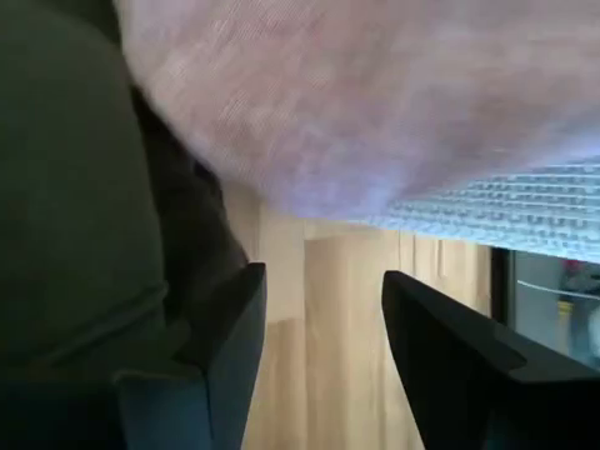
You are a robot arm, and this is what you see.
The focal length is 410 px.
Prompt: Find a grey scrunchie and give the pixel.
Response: No grey scrunchie in view, so I can't say.

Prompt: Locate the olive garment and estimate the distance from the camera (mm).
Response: 13,188, 94 mm

